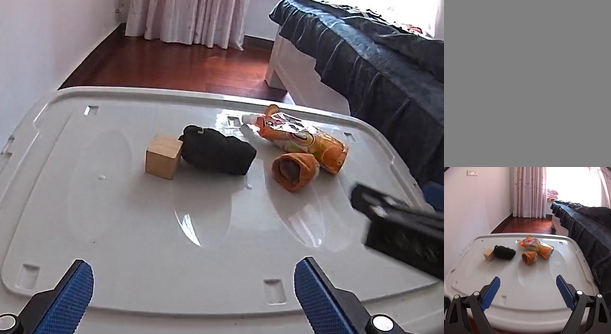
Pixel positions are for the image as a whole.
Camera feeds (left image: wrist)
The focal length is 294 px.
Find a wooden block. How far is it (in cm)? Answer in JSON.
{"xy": [163, 162], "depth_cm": 33.2}
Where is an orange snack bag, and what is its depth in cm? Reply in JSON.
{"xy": [307, 140], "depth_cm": 38.4}
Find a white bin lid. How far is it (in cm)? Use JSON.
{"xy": [146, 250], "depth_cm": 26.8}
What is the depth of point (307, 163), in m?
0.347
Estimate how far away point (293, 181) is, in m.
0.357
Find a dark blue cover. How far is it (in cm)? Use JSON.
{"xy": [408, 87], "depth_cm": 44.9}
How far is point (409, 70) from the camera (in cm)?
47.2
